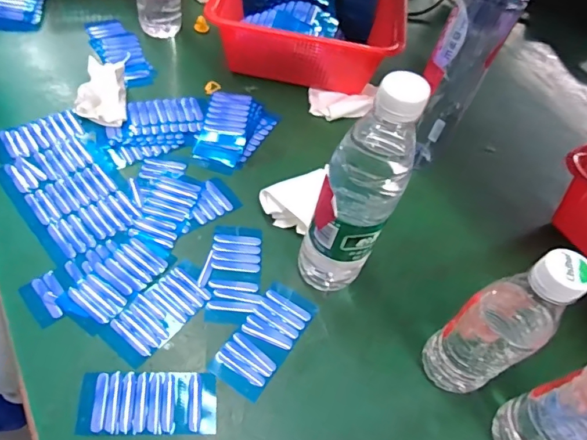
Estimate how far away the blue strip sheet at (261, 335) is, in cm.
44.7
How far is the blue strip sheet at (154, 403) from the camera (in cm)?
40.3
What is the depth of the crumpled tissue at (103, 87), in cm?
59.1
